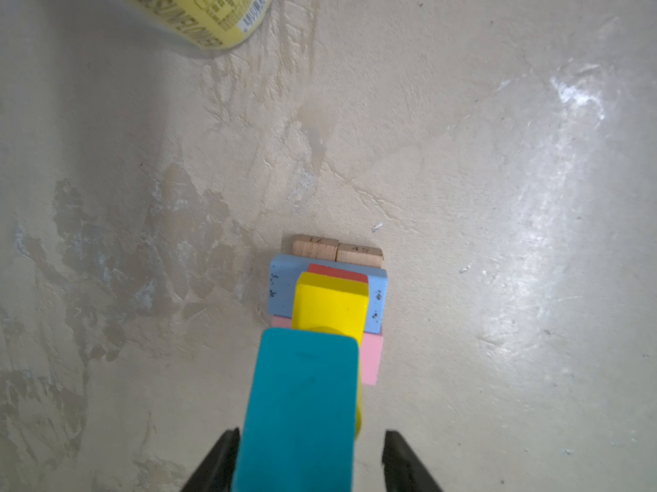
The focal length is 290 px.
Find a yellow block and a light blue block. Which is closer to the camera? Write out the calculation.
Yellow block: pixel (330, 299), depth ≈ 11.9 cm
Light blue block: pixel (291, 477), depth ≈ 7.3 cm
Compare the depths: 7.3 < 11.9
Closer to the camera: light blue block
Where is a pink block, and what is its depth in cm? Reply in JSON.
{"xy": [373, 341], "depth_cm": 15.2}
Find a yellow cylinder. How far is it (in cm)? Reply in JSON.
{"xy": [216, 24], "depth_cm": 13.3}
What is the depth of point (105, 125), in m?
0.180
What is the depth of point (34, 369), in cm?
24.6
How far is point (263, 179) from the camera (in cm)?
17.2
